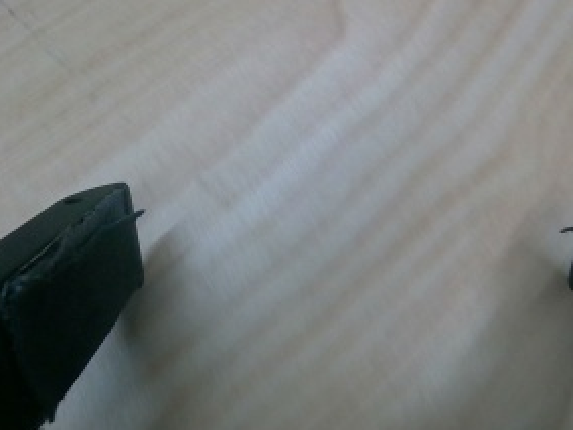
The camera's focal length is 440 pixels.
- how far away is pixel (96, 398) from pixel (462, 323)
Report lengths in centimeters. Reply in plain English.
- Estimated: 8 cm.
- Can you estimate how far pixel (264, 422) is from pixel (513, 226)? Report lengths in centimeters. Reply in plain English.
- roughly 8 cm
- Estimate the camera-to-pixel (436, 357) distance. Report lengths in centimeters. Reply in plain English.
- Approximately 10 cm.
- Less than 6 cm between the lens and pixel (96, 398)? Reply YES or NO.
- NO.
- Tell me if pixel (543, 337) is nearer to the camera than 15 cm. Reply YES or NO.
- YES.
